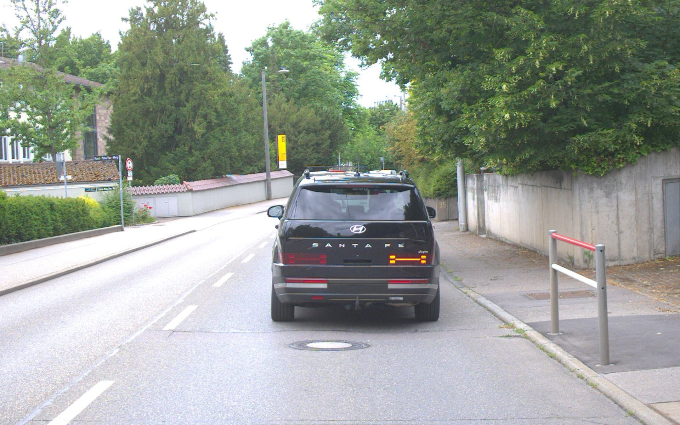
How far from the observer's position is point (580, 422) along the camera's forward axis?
317 inches

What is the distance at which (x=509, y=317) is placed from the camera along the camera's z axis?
46.8 ft

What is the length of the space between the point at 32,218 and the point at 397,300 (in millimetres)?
23910

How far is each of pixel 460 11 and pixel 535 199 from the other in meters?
5.98

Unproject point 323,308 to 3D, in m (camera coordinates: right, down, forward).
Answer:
(-0.15, 1.04, 12.59)

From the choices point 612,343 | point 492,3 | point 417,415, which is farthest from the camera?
point 492,3

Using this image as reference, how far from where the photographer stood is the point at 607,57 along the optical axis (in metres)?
18.5

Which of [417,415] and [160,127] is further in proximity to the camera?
[160,127]

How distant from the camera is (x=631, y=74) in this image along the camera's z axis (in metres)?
19.3

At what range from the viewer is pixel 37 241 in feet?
117

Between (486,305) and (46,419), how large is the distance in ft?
29.4

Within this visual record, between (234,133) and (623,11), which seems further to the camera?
(234,133)

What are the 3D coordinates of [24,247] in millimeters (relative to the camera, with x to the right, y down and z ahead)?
(-8243, 1012, 31900)

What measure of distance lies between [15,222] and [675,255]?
19.3m

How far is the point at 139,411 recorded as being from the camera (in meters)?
8.48

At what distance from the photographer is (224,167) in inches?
2882

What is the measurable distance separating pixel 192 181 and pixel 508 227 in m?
46.7

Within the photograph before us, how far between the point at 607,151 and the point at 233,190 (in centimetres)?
5517

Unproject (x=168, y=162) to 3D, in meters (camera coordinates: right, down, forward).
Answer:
(-10.71, -2.87, 76.60)

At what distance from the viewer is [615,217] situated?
747 inches

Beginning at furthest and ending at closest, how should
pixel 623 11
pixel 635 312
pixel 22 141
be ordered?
pixel 22 141, pixel 623 11, pixel 635 312

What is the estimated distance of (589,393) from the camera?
916cm

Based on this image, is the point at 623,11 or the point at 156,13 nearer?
the point at 623,11
